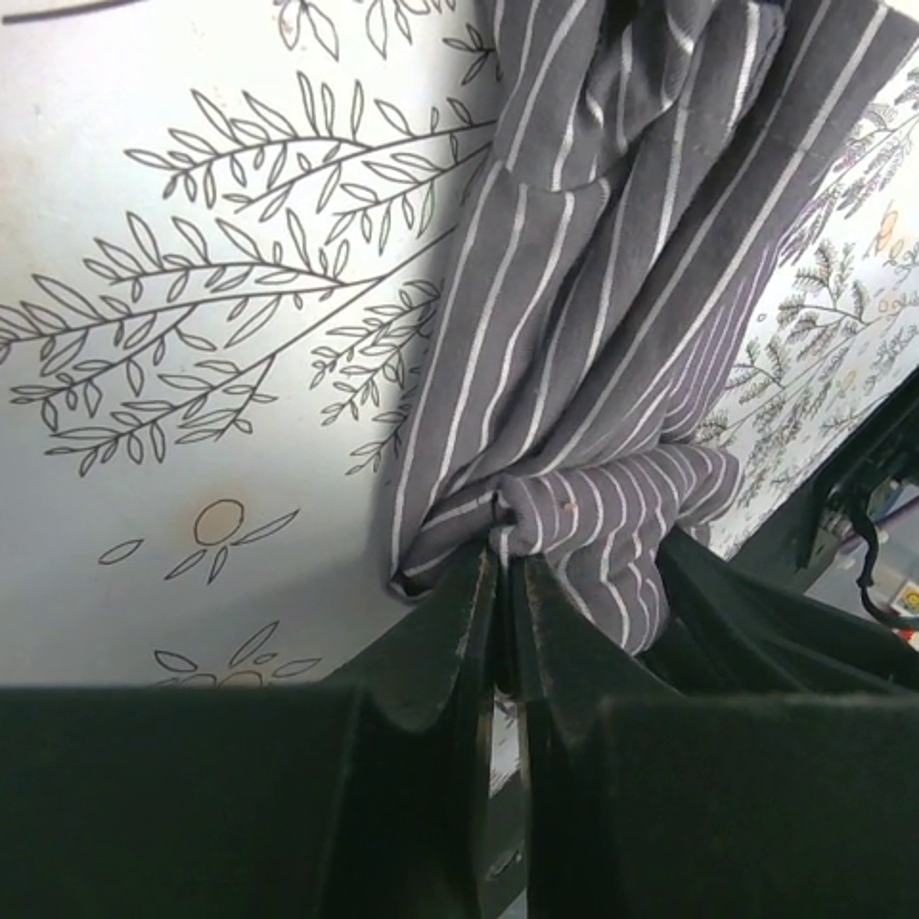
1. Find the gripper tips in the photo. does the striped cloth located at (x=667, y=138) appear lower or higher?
Higher.
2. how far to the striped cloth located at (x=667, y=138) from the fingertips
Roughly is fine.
Approximately 3 inches.
